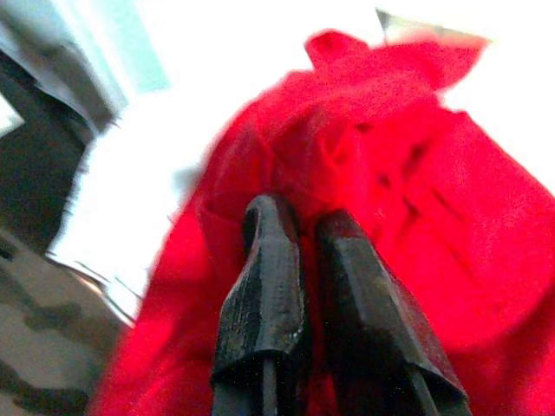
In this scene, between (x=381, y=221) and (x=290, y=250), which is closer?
(x=290, y=250)

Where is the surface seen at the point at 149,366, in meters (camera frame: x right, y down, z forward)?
(-0.038, 0.048, 0.104)

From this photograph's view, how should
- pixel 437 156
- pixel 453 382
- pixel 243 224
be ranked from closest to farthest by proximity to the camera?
pixel 453 382, pixel 243 224, pixel 437 156

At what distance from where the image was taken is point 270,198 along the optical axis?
0.090m

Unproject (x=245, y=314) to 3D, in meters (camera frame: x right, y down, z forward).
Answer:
(-0.005, 0.019, 0.060)

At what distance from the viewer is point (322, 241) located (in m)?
0.078

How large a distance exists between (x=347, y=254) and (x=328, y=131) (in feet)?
0.135

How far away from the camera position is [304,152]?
97mm

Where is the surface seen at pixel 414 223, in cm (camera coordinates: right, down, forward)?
(4.4, 0.6, 11.4)

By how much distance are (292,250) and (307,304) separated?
0.012 m

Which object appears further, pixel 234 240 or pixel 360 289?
pixel 234 240

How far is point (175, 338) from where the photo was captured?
10.5cm

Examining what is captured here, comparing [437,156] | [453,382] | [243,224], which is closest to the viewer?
[453,382]

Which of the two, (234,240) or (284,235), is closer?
(284,235)

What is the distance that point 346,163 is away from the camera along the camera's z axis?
9.5cm

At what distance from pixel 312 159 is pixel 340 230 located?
0.97 inches

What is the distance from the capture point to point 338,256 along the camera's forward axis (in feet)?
0.231

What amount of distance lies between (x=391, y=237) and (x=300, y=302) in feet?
0.184

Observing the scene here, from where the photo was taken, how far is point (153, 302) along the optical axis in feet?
0.374

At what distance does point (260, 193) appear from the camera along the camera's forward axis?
104 millimetres

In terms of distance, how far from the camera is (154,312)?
4.40 inches

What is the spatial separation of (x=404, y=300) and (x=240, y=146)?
2.87 inches

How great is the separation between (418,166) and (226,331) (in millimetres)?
91
